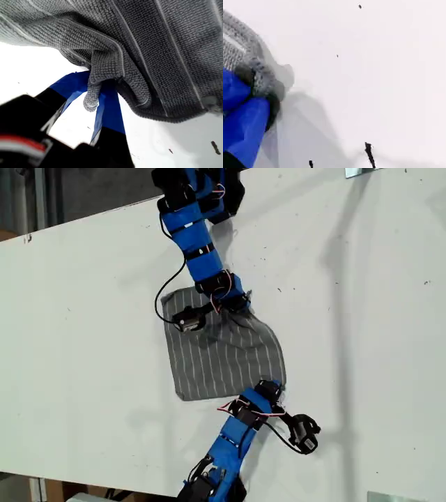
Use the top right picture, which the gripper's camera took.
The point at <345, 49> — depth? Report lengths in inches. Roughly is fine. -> I'd estimate 5 inches.
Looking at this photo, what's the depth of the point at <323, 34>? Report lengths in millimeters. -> About 137 millimeters.
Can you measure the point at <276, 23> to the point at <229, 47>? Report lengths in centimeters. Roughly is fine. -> That's roughly 2 centimeters.
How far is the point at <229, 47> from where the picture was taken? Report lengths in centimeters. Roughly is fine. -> Its depth is about 14 centimeters.
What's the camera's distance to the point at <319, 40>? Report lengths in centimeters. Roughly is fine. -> Close to 14 centimeters.
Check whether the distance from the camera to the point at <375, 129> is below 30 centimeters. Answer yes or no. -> Yes.
